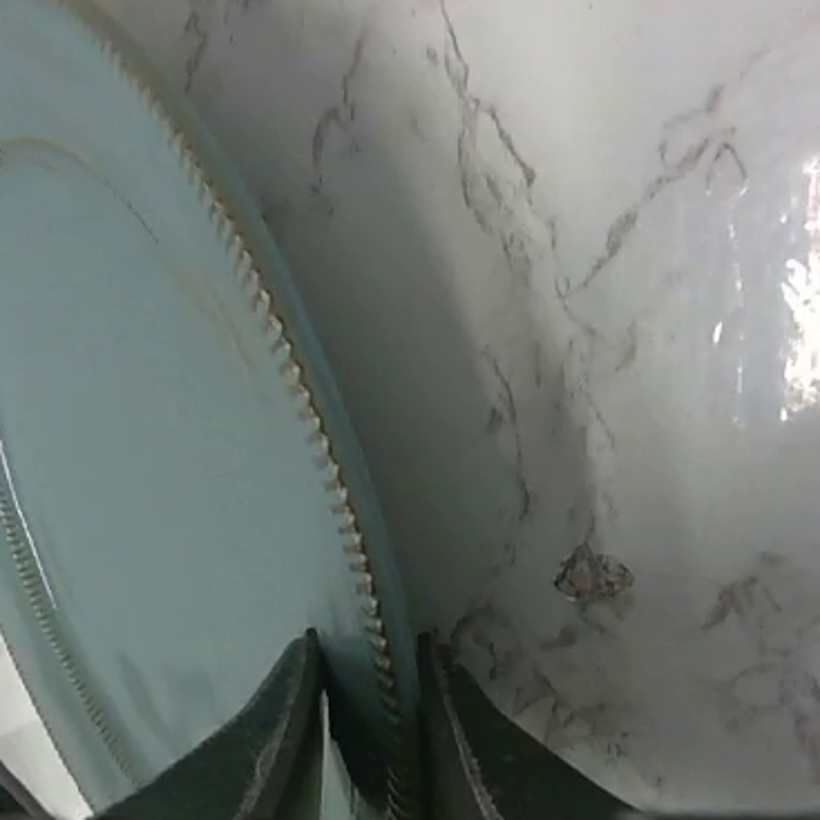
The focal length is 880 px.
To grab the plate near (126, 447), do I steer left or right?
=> Left
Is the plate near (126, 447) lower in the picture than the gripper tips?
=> No
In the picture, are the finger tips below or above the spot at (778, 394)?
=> Below
